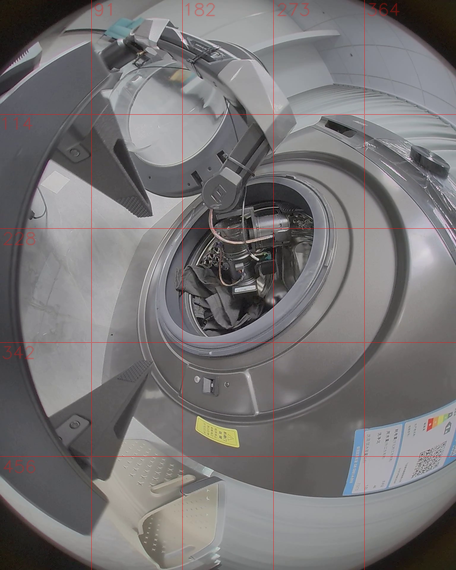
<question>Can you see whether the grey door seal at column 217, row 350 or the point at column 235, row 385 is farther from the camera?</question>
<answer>The grey door seal at column 217, row 350</answer>
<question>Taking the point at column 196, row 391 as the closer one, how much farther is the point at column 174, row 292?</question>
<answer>170 mm</answer>
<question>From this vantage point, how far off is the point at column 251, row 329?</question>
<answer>148 mm</answer>
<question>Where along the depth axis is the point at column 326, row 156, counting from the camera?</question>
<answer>173 mm</answer>
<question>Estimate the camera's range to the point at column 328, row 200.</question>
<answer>155 mm</answer>
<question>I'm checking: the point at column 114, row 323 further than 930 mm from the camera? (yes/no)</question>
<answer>No</answer>
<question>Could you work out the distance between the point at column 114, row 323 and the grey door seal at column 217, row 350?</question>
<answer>422 mm</answer>
